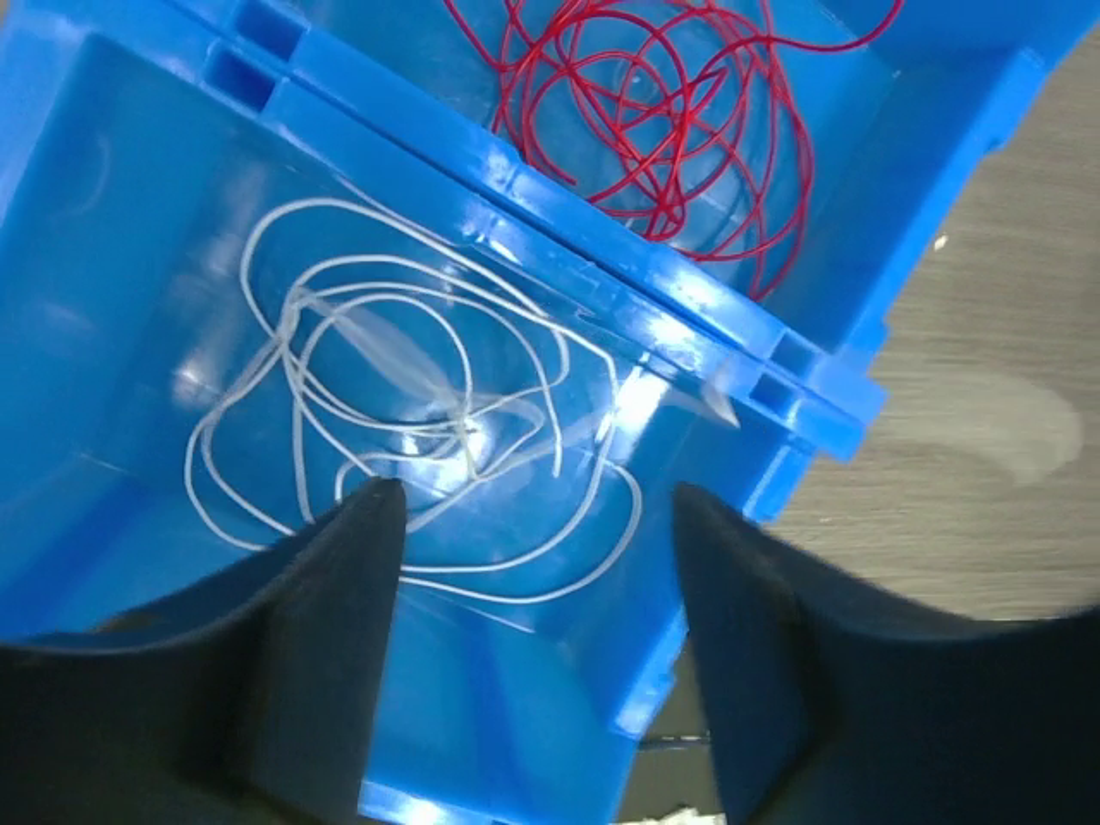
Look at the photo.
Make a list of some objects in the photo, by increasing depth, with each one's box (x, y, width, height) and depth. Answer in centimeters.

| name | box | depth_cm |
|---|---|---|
| blue plastic bin | [0, 0, 882, 823] | 16.0 |
| red wire | [443, 0, 461, 301] | 24.9 |
| blue plastic bin | [175, 0, 925, 371] | 25.5 |
| white cable | [184, 198, 459, 407] | 26.7 |

